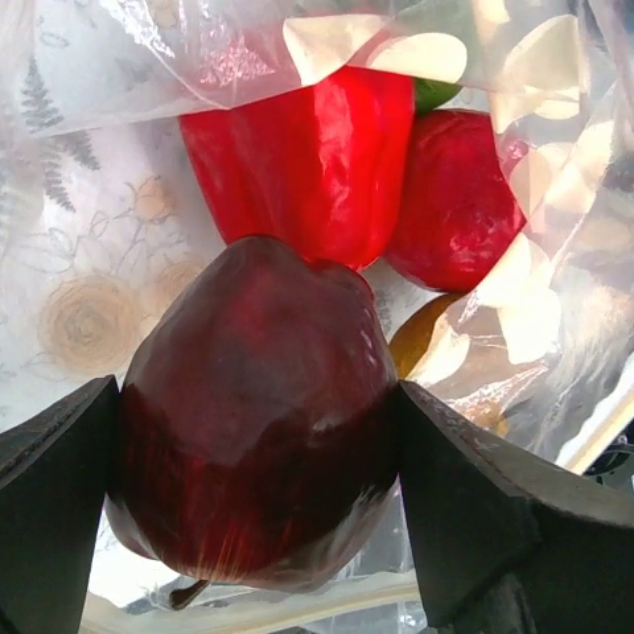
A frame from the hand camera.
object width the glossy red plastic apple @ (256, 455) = 63 mm
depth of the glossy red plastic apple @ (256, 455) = 114 mm
